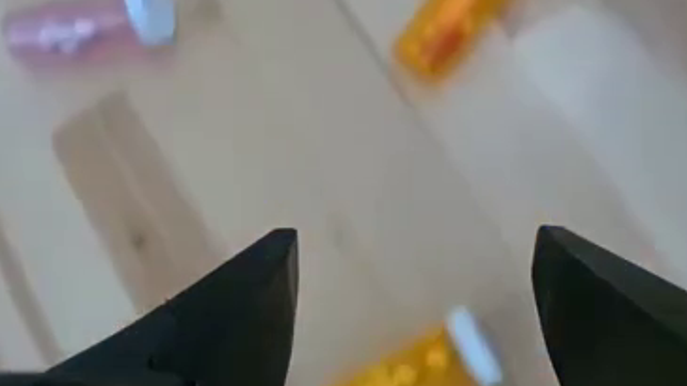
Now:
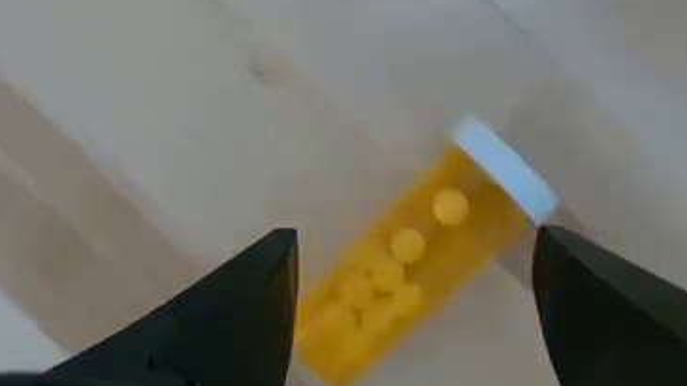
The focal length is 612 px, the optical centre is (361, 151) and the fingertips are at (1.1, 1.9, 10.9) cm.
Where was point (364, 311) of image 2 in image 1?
out of view
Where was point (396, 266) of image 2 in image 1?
out of view
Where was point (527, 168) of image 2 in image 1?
[486, 350]
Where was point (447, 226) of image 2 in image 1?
[431, 369]
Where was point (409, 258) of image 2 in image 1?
[403, 383]
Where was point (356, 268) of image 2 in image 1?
[368, 380]
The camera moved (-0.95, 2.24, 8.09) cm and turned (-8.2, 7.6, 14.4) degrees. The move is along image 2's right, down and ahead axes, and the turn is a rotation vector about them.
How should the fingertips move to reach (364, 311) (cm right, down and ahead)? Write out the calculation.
In image 1: out of view, so can't triangulate
Estimated depth ≈ 13.5 cm
Right of the camera = (x - centre x) × depth / focal length = (364 - 361) × 13.5 / 612 = 0.1 cm
Down from the camera = (y - centre y) × depth / focal length = (311 - 151) × 13.5 / 612 = 3.5 cm
Offset = (right, down, depth) - fingertips = (0.1, 3.5, 13.5) - (1.1, 1.9, 10.9) = (-1.0, 1.6, 2.6) cm
Would closing now pinch that exact spot? no
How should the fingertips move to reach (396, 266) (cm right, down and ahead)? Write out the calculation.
In image 1: out of view, so can't triangulate
Estimated depth ≈ 13.4 cm
Right of the camera = (x - centre x) × depth / focal length = (396 - 361) × 13.4 / 612 = 0.8 cm
Down from the camera = (y - centre y) × depth / focal length = (266 - 151) × 13.4 / 612 = 2.5 cm
Offset = (right, down, depth) - fingertips = (0.8, 2.5, 13.4) - (1.1, 1.9, 10.9) = (-0.3, 0.6, 2.5) cm
Would closing now pinch that exact spot? no
